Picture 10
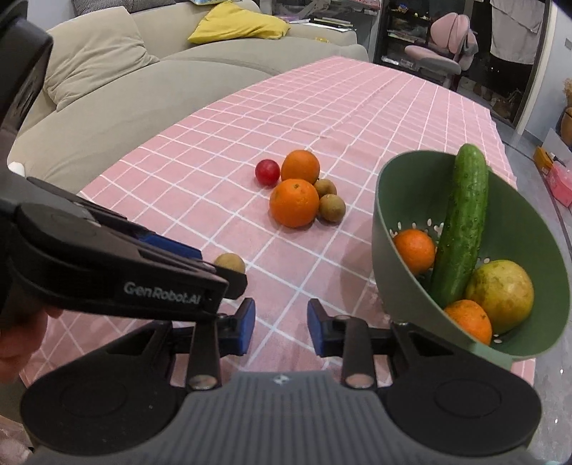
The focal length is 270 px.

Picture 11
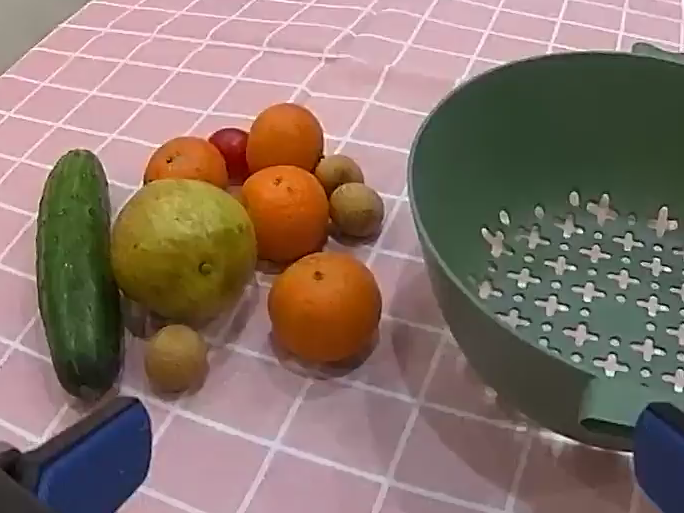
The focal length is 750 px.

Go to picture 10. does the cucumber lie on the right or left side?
Right
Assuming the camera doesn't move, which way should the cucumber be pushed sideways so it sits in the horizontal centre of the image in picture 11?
Right
